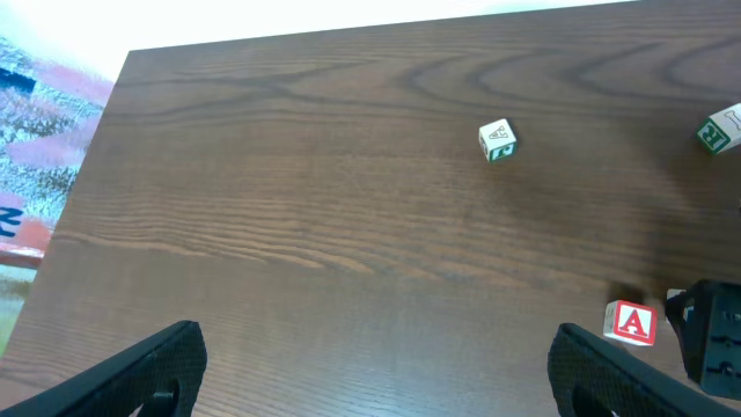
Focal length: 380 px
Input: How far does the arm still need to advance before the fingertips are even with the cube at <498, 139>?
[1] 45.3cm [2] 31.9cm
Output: [2] 31.9cm
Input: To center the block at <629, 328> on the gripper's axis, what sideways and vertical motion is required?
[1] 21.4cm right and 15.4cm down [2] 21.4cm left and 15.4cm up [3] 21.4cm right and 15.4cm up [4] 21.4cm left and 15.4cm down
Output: [1] 21.4cm right and 15.4cm down
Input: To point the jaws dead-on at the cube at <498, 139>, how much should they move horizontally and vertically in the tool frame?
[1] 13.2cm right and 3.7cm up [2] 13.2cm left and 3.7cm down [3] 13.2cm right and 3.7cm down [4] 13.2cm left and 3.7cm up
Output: [3] 13.2cm right and 3.7cm down
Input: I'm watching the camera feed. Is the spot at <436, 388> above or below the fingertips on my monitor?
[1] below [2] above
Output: [1] below
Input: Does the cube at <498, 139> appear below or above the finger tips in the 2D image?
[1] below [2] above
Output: [2] above
